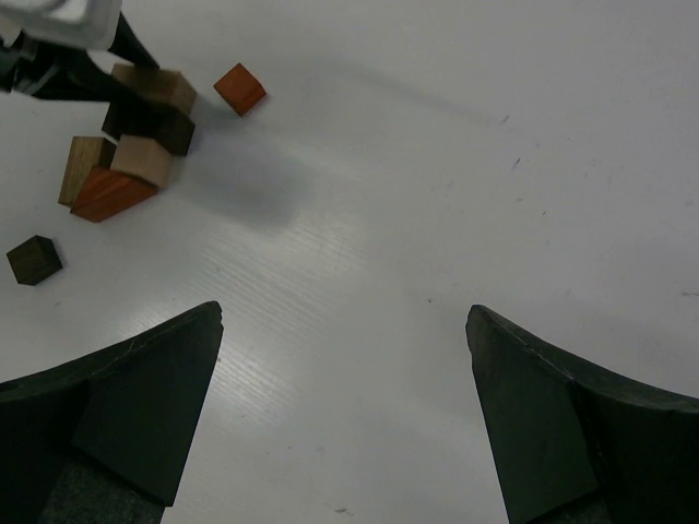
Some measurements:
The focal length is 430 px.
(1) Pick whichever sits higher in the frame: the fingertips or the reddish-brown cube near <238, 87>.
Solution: The reddish-brown cube near <238, 87>
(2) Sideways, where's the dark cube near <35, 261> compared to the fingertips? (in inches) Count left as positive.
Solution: 10.0
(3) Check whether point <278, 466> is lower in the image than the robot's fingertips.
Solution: Yes
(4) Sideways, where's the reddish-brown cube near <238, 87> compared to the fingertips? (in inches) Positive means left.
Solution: 3.7
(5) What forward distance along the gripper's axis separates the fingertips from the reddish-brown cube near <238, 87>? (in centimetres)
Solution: 24.5
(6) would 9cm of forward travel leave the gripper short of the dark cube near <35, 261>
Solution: Yes
